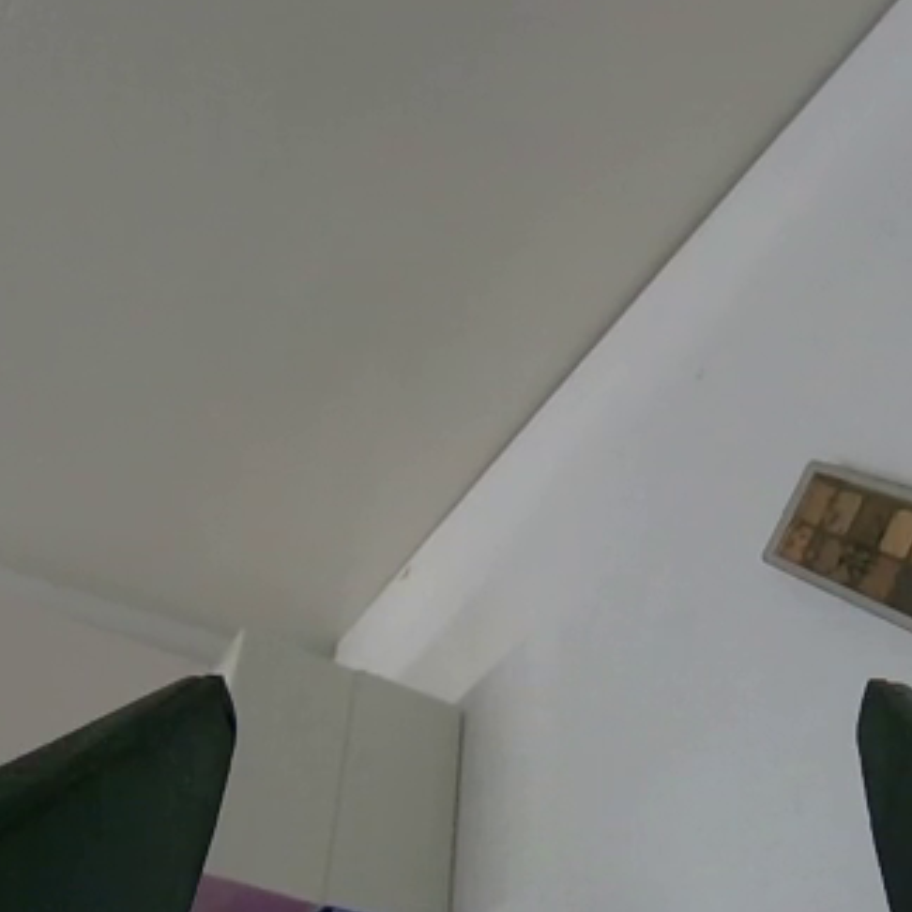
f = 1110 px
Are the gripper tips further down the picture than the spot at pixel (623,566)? yes
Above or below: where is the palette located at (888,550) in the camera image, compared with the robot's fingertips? above
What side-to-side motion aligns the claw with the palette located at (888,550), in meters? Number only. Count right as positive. 0.126
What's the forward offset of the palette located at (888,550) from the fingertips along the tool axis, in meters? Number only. 0.209
